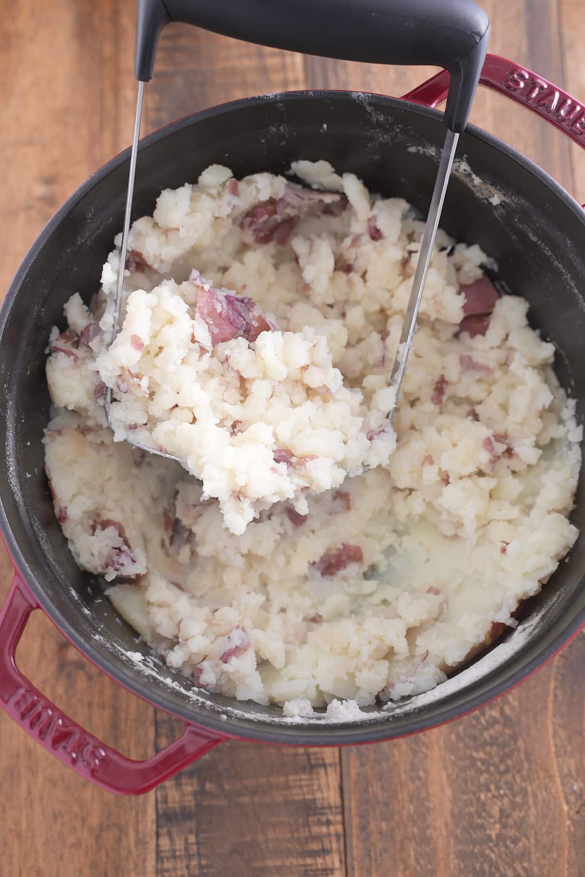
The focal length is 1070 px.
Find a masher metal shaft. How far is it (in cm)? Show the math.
Location: (423, 263)
Edge pixels: (389, 418), (452, 132)
Size in pixels = √((452 − 389)² + (418 − 132)²) = 293 px
Real size ≈ 10.8 cm
Depth = focal length × real size ÷ size in pixels = 1070 × 10.8 ÷ 293 = 39.4 cm
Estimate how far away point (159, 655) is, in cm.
40.4
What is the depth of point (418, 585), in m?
0.419
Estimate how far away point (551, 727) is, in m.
0.440
